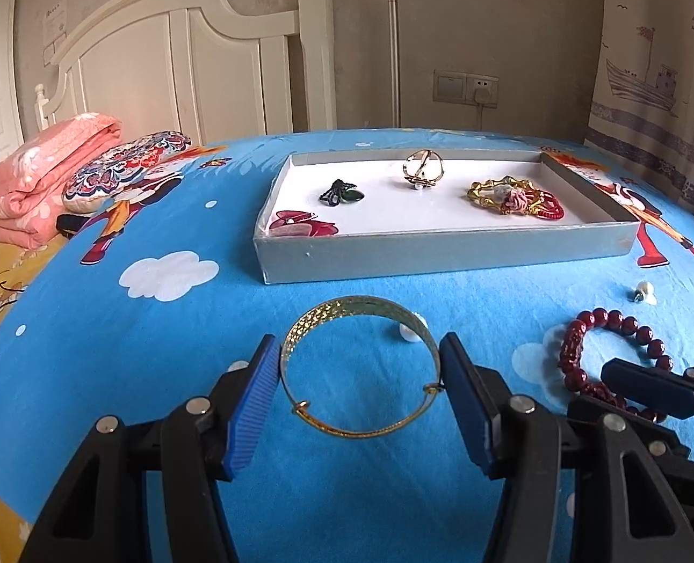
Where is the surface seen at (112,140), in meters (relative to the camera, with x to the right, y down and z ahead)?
(-0.871, -0.494, 0.910)

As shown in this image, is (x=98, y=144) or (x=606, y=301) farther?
(x=98, y=144)

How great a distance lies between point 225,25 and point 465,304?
3.221 ft

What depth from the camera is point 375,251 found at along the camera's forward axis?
0.192 m

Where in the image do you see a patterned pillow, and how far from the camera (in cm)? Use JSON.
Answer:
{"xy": [126, 164], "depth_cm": 58.1}

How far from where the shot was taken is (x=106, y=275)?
226 millimetres

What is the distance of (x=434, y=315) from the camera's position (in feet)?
0.582

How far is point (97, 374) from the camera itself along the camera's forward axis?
0.483 ft

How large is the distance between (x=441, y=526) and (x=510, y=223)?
0.762ft

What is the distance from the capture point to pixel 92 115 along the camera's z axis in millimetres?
808

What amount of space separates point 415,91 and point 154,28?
2.859ft

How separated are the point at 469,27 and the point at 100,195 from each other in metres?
0.977

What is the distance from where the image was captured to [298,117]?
2.753 ft

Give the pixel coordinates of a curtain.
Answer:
(685, 67)

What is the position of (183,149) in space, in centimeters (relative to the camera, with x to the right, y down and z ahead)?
(-40.1, -31.3, 68.9)

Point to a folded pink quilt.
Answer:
(35, 185)

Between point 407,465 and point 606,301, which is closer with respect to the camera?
point 407,465

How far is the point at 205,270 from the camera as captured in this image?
0.224m

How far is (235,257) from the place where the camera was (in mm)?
235

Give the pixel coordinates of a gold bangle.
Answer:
[357, 314]

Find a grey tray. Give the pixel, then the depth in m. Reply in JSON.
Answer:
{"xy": [443, 250], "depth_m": 0.194}

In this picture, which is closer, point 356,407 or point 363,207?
point 356,407
